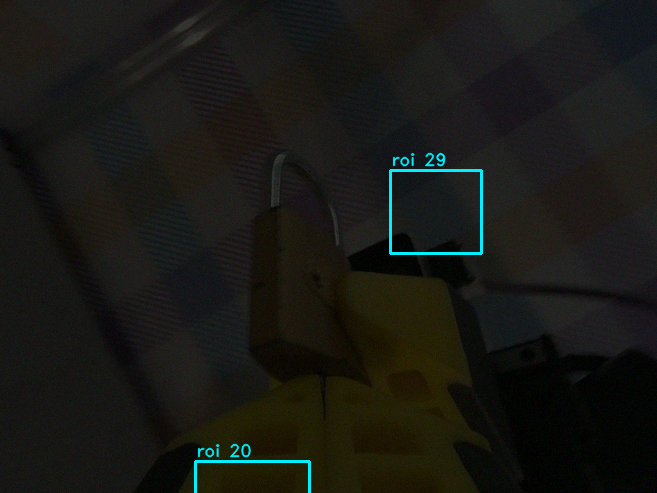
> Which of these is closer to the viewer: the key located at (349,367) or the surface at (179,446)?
surface at (179,446)
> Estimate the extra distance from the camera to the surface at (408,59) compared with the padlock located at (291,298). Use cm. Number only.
48.8
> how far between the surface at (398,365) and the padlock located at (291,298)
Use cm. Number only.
3.4
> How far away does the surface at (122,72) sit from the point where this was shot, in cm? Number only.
60.0
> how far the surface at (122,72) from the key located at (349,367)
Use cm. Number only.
65.8
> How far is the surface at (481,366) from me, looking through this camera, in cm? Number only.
11.3
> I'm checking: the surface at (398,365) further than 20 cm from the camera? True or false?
False.
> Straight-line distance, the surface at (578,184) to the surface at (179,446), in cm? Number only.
61.6
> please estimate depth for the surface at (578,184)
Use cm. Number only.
54.1
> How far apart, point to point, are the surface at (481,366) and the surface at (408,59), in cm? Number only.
56.1
